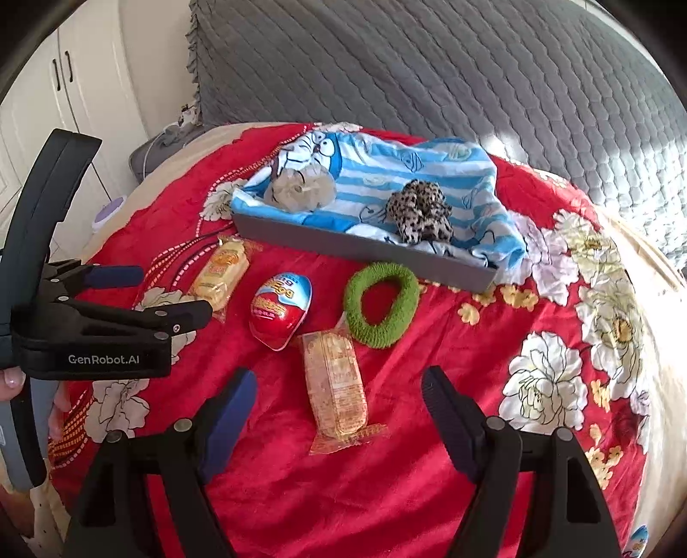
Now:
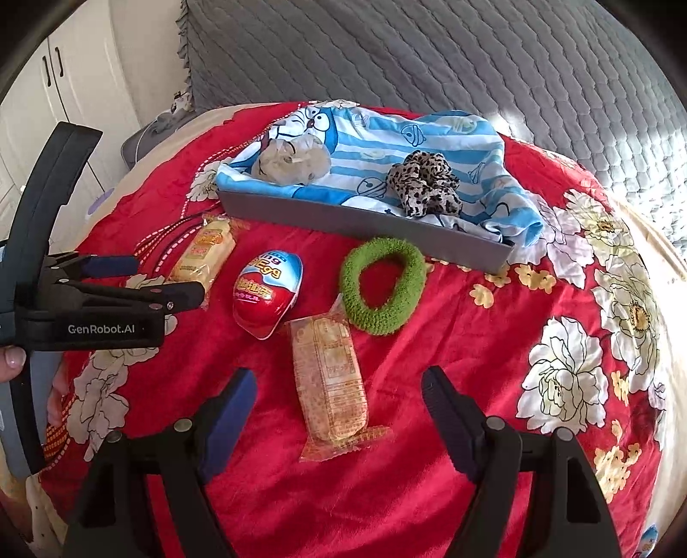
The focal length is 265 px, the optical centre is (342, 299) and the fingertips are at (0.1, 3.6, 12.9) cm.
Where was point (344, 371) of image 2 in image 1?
[348, 377]
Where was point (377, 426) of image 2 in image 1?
[375, 424]
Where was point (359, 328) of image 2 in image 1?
[360, 341]
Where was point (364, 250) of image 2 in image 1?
[366, 273]
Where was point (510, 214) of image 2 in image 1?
[495, 242]
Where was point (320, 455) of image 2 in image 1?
[327, 449]
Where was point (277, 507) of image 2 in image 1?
[287, 496]
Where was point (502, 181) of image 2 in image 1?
[491, 209]
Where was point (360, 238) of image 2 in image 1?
[362, 263]
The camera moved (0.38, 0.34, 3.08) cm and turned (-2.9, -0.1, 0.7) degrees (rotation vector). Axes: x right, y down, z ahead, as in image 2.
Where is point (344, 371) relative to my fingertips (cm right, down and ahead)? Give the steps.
Same point in image 1: (348, 377)
Lens distortion: small
Corrected for the turn = (348, 377) rotated by (2.9, 0.1, -0.7) degrees = (349, 363)
Disparity in y = 363 - 371 = -8 px, too small to triangulate
Depth ≈ 15.0 cm
Right of the camera ≈ 0.2 cm
Down from the camera ≈ 4.2 cm
Offset = (right, down, depth) - fingertips = (0.2, 4.2, 15.0) - (0.1, 3.6, 12.9) = (0.1, 0.6, 2.1) cm
Between the fingers? no
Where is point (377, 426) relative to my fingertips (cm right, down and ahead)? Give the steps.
Same point in image 1: (375, 424)
Lens distortion: small
Corrected for the turn = (375, 424) rotated by (2.9, 0.1, -0.7) degrees = (376, 408)
Disparity in y = 408 - 426 = -18 px
Pixels from centre = 408 - 299 = 109 px
Depth = (focal length * move down - pixels from centre * move ahead) / disparity = (265 * 0.34 - 109 * 3.08) / (-18) = (90.1 - 335.72) / (-18) = -245.62 / (-18) = 13.6 cm
Right of the camera ≈ 2.0 cm
Down from the camera ≈ 7.1 cm
Offset = (right, down, depth) - fingertips = (2.0, 7.1, 13.6) - (0.1, 3.6, 12.9) = (1.9, 3.5, 0.7) cm
Between the fingers? no
